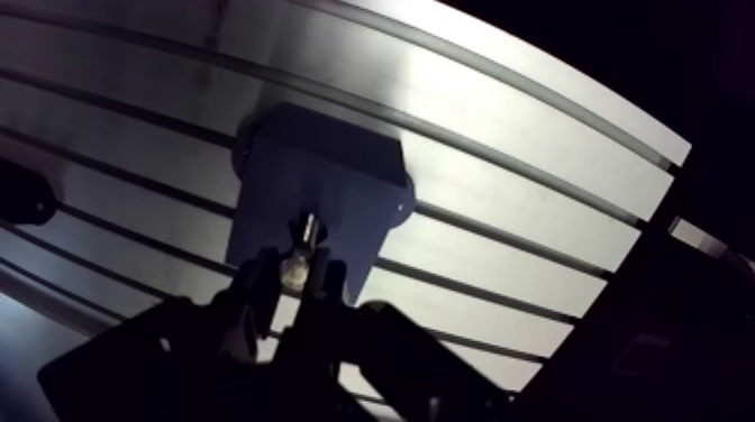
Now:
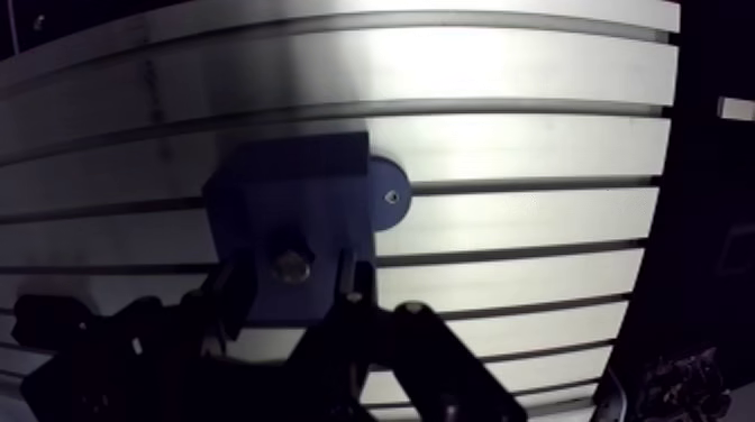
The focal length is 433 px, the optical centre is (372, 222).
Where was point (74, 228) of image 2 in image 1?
[75, 110]
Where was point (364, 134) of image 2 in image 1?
[397, 143]
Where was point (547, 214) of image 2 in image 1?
[509, 268]
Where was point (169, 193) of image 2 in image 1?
[188, 117]
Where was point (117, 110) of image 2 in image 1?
[174, 19]
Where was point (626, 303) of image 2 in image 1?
[539, 366]
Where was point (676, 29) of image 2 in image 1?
[679, 164]
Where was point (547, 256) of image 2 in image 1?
[494, 302]
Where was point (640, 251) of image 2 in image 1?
[569, 328]
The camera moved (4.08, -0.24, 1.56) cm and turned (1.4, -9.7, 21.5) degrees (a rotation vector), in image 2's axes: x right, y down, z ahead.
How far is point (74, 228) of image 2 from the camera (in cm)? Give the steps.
In image 1: (75, 110)
Lens distortion: too large to triangulate
Depth ≈ 26.7 cm
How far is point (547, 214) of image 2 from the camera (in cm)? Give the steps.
In image 1: (509, 268)
Lens distortion: too large to triangulate
Depth ≈ 26.5 cm
